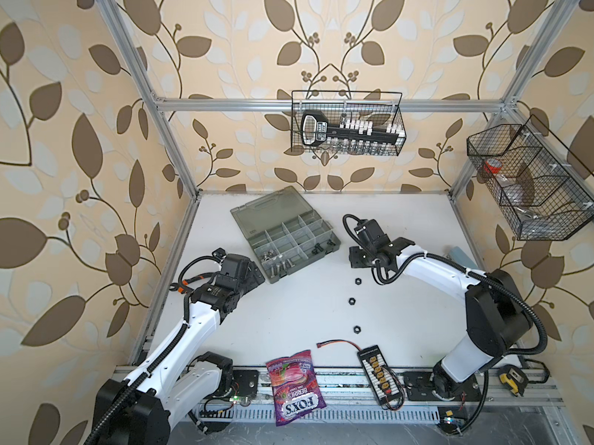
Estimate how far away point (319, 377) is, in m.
0.774
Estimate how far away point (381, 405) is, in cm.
70.5
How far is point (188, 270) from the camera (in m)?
0.754
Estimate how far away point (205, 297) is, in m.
0.574
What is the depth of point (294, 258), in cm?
101.4
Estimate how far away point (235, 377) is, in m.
0.762
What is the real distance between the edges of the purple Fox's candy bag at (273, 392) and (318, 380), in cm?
12.2
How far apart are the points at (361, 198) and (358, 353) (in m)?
0.646
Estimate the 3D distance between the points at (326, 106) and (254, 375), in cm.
86.2
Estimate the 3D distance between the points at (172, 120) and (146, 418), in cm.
93.3
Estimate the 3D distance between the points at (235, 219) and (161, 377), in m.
0.734
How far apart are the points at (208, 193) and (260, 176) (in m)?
0.253
